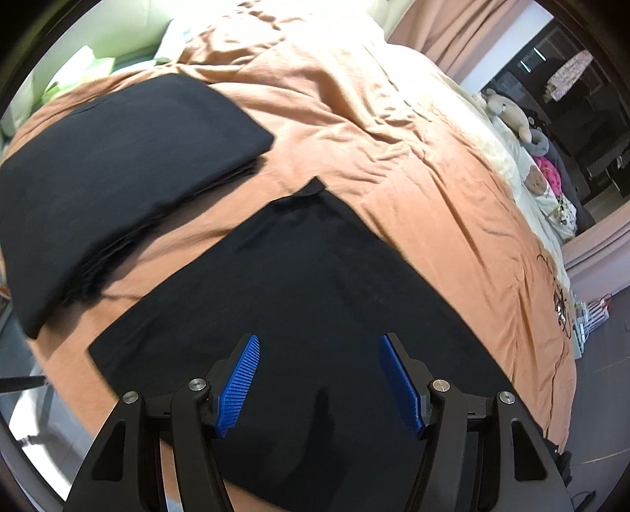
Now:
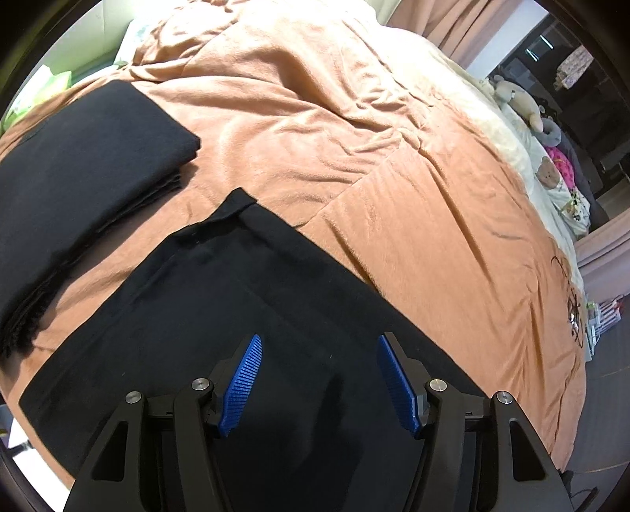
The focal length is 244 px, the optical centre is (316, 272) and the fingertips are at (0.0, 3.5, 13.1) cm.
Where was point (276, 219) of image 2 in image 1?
[340, 203]
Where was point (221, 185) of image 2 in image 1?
[288, 175]
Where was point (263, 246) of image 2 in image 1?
[334, 218]
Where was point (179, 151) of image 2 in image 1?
[262, 143]
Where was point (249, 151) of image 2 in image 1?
[302, 151]
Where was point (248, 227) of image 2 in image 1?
[324, 203]
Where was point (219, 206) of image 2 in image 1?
[304, 187]
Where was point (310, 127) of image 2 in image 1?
[343, 137]
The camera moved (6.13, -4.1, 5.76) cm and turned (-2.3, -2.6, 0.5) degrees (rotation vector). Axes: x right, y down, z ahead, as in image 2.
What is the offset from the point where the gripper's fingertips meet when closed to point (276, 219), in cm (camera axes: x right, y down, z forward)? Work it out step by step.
Same point in image 1: (340, 203)
Lens distortion: small
Corrected for the turn = (340, 203) rotated by (2.3, 2.6, -0.5) degrees = (351, 192)
Disparity in x = 351 - 276 = 75 px
Pixels from centre = 351 - 316 = 35 px
Depth = (focal length · move right - pixels from centre · move ahead) / disparity = (244 · 6.13 - 35 · 5.76) / 75 = (1495.72 - 201.6) / 75 = 1294.12 / 75 = 17.3 cm
Right of the camera ≈ -2.9 cm
Down from the camera ≈ -3.9 cm
From the fingertips = (right, down, depth) - fingertips = (-2.9, -3.9, 17.3) - (0.0, 3.5, 13.1) = (-2.9, -7.4, 4.2) cm
Between the fingers? no
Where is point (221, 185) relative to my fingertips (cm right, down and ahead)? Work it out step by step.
Same point in image 1: (288, 175)
Lens distortion: too large to triangulate
Depth ≈ 19.0 cm
Right of the camera ≈ -8.2 cm
Down from the camera ≈ -7.6 cm
From the fingertips = (right, down, depth) - fingertips = (-8.2, -7.6, 19.0) - (0.0, 3.5, 13.1) = (-8.2, -11.1, 5.9) cm
Between the fingers? no
